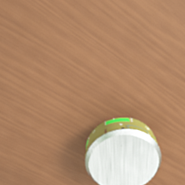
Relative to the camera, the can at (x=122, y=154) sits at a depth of 23cm.
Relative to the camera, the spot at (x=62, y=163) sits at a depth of 28cm.
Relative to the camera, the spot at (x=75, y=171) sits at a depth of 29cm.
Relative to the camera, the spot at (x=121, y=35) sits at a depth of 22cm.
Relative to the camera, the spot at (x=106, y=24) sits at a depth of 22cm.
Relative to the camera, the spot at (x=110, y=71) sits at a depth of 24cm.
